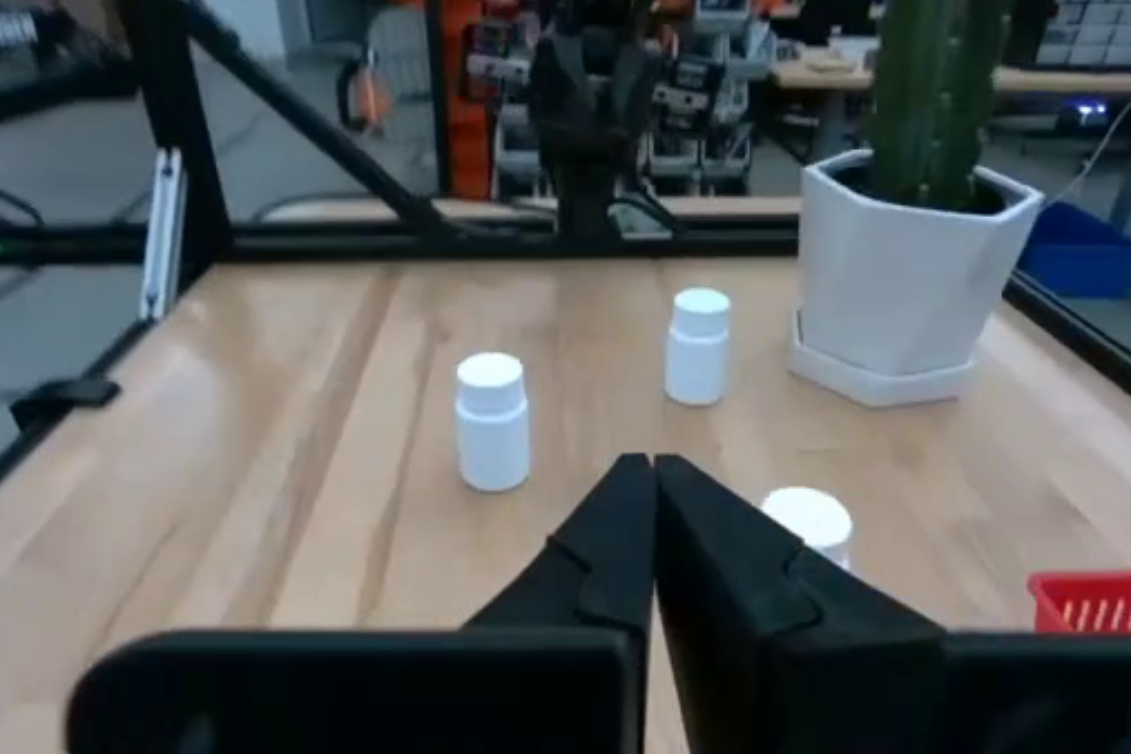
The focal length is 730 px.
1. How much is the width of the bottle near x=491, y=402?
Approx. 37 millimeters
